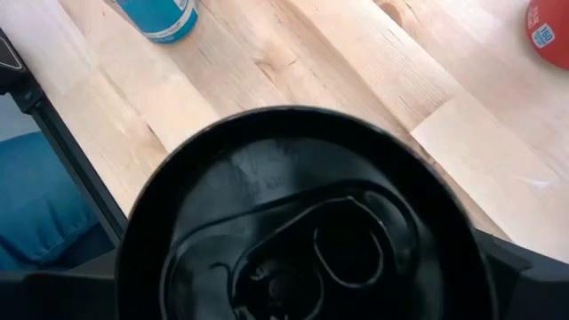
Q: Is a right pan the correct fix for the red can near 556,34 being off-centre?
A: Yes
Q: If you're looking at the blue can near 164,18 in the image and want to look at the red can near 556,34 next, which way do you shift your gaze, left or right?
A: Right
